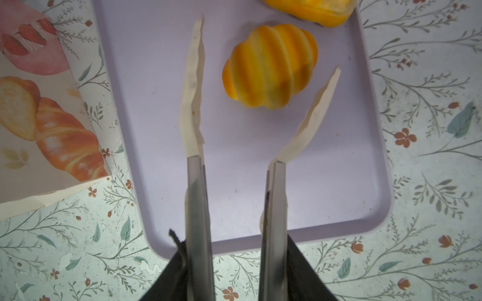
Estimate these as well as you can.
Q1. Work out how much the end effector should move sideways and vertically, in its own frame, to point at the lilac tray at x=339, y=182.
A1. The sideways and vertical offset from the gripper's axis to the lilac tray at x=339, y=182 is 10.6 cm to the right and 2.3 cm down.

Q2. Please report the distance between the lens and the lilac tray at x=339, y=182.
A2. It's roughly 17.7 cm from the lens.

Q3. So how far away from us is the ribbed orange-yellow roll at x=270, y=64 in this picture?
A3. The depth is 13.4 cm.

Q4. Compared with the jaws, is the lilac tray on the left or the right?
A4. Right, I think.

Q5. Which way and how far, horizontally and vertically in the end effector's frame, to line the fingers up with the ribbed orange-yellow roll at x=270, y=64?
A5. Move the gripper 2.6 cm to the right and 8.2 cm up.

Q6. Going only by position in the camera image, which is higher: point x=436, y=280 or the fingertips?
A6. The fingertips are higher in the camera image.

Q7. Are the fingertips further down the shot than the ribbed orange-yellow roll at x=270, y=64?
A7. Yes.

